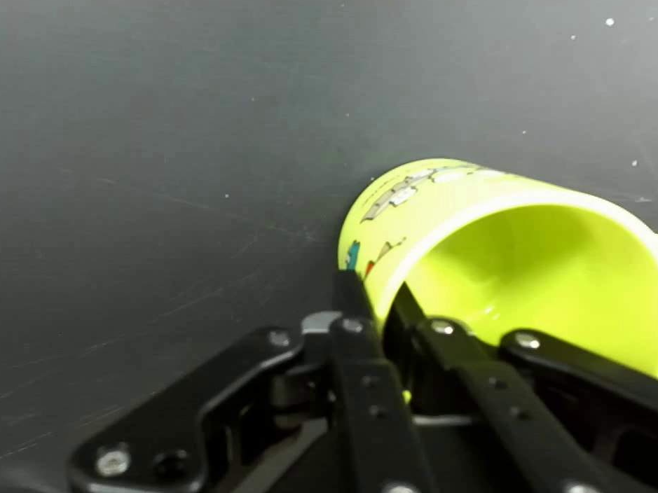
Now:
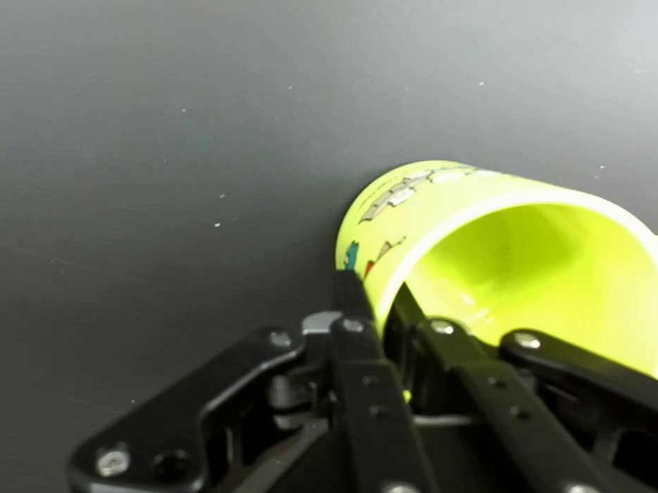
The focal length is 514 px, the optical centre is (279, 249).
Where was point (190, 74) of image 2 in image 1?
out of view
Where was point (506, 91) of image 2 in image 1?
out of view
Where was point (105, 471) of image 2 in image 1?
on the gripper
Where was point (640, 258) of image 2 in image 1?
moved
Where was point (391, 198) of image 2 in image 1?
moved
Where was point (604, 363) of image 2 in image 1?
on the gripper
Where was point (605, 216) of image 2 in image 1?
moved
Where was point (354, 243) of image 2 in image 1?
moved
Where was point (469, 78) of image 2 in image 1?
out of view
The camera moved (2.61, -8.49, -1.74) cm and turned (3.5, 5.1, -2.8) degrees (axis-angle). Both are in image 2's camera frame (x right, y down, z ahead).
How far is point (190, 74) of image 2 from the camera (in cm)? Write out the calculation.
Match in image 1: out of view, so can't triangulate
Depth by eye ≈ 21.5 cm
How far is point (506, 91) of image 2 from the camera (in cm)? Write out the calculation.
Match in image 1: out of view, so can't triangulate
Depth by eye ≈ 22.2 cm
